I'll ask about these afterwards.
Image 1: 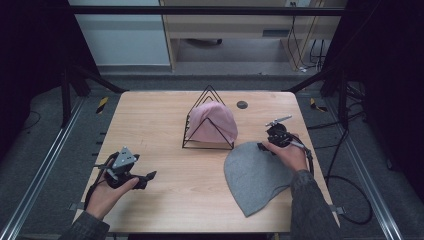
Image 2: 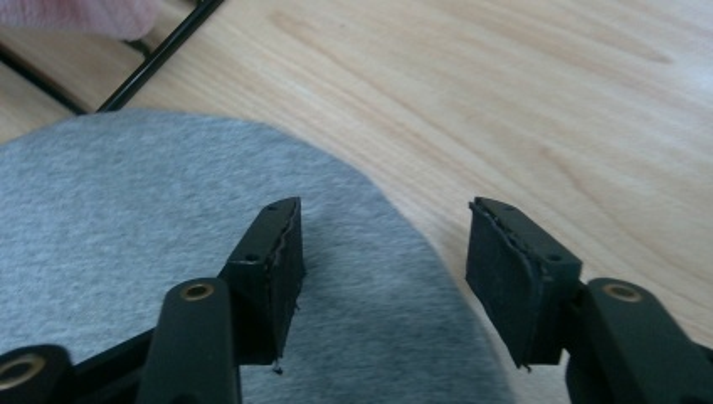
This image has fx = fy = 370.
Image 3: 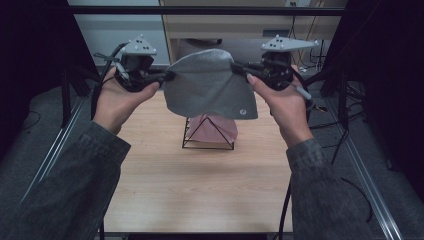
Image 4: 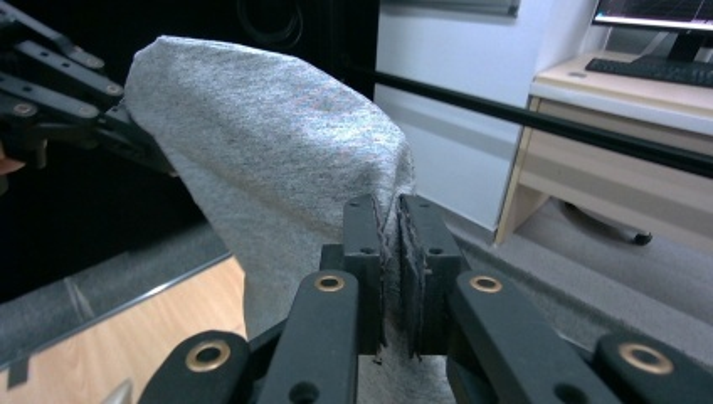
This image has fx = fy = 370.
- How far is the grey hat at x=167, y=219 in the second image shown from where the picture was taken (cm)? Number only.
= 11.9
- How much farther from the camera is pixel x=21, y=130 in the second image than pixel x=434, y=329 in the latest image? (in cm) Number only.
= 6.1
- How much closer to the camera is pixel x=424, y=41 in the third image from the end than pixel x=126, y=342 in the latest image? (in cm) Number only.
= 37.9
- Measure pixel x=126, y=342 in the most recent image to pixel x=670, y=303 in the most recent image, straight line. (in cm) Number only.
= 169.6
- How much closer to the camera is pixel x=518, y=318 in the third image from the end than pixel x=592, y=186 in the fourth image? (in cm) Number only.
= 118.0
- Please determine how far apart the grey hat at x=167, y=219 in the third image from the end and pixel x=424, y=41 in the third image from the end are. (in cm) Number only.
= 11.4
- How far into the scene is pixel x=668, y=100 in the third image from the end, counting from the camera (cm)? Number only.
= 13.1
